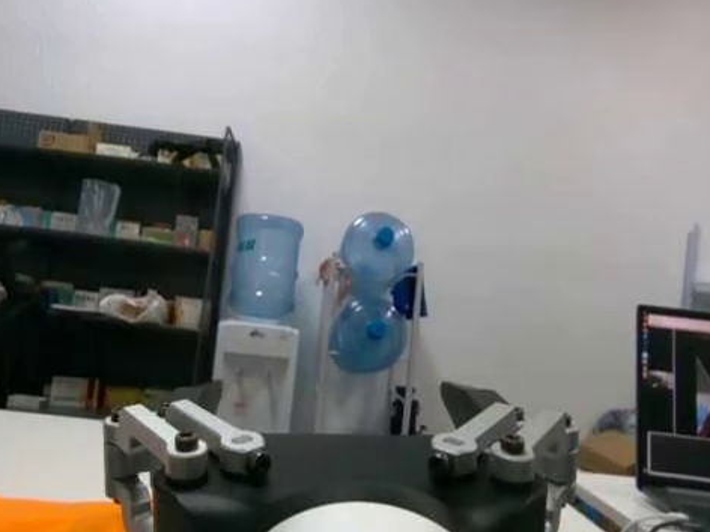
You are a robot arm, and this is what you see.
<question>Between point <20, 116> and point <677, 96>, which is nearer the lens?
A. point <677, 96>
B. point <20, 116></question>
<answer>B.</answer>
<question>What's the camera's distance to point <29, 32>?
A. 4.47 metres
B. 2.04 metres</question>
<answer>B.</answer>
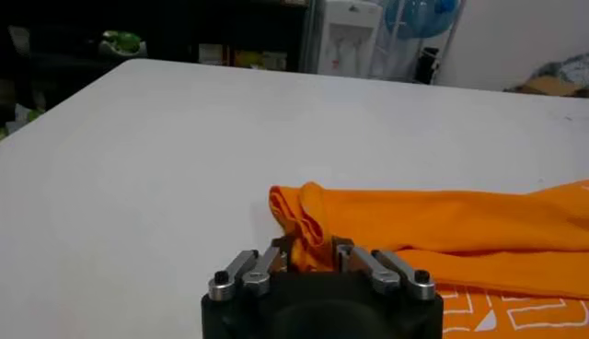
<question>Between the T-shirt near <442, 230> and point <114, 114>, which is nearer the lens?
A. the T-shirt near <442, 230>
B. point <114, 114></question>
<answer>A.</answer>
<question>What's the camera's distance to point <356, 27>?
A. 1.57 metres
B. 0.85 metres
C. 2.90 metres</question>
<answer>A.</answer>
